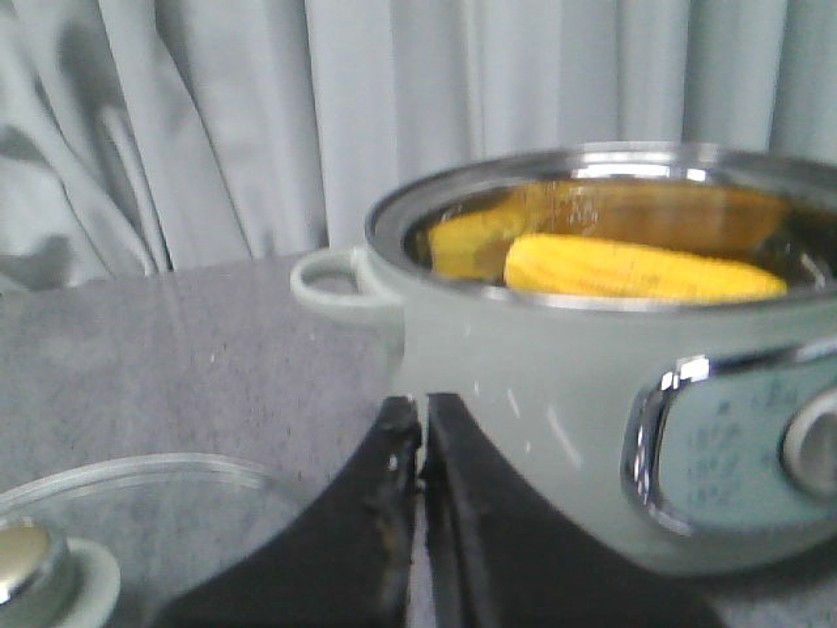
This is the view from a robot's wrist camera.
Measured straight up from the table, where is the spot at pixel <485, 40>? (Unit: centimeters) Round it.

Around 19 cm

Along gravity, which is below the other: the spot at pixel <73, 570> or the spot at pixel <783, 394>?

The spot at pixel <73, 570>

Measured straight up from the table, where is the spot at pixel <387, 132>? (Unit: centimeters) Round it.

Around 12 cm

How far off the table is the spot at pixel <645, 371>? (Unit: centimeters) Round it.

Around 12 cm

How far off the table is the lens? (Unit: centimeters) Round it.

Around 23 cm

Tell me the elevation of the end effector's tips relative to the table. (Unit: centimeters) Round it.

Around 16 cm

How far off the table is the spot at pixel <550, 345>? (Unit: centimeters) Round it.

Around 12 cm

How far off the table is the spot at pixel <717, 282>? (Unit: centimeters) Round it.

Around 10 cm

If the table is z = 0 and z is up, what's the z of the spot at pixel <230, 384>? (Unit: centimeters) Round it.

Around 0 cm

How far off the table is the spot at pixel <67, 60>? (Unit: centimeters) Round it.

Around 21 cm

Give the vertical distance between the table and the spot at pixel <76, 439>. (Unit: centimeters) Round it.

Around 0 cm

